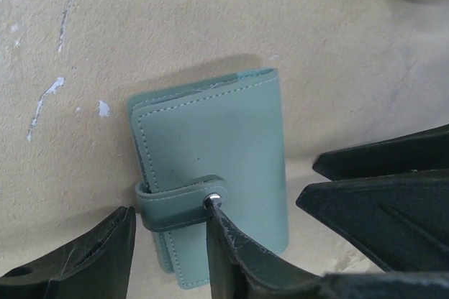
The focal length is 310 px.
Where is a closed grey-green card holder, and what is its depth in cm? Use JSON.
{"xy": [221, 151], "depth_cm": 14.9}
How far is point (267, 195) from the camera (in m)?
0.17
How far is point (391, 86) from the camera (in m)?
0.20
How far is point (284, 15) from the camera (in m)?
0.16
